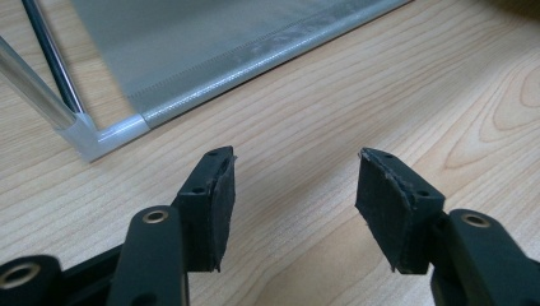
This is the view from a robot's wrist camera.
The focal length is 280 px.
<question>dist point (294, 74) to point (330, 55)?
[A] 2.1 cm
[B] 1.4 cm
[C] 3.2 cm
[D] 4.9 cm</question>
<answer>C</answer>
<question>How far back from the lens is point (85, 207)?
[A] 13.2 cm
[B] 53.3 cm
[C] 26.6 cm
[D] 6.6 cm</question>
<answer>A</answer>
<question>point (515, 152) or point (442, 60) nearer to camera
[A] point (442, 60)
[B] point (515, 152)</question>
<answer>B</answer>
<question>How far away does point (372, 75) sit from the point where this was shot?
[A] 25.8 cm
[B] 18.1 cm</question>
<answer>B</answer>
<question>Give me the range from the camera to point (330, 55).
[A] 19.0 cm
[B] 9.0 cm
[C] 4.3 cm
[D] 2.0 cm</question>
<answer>A</answer>
